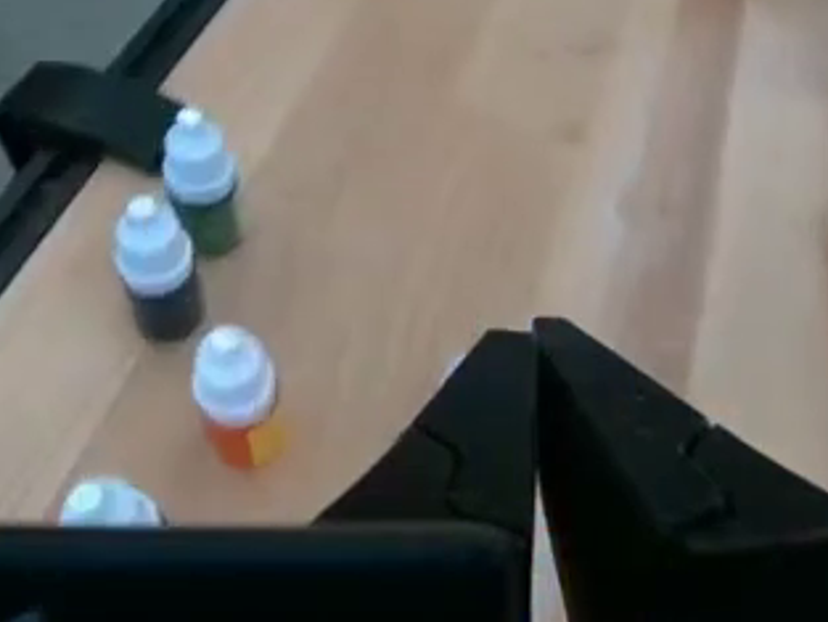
Determine the physical width of the white cap located at [228, 369]. Give it in inches. Tell me briefly.
Approximately 0.7 in.
which of the small white-capped bottle located at [107, 501] and the white cap located at [228, 369] does the camera see from farther away
Tell me briefly.
It's the white cap.
